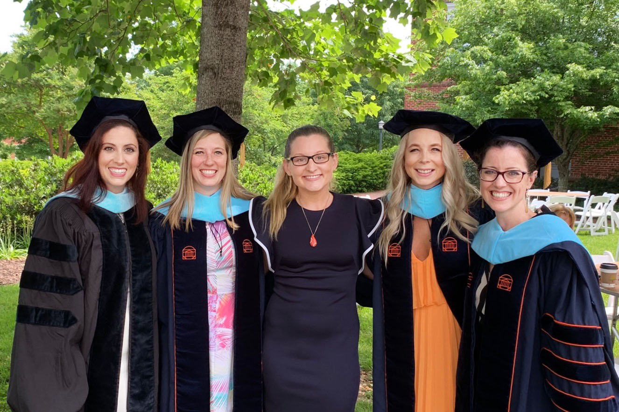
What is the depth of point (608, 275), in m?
3.896
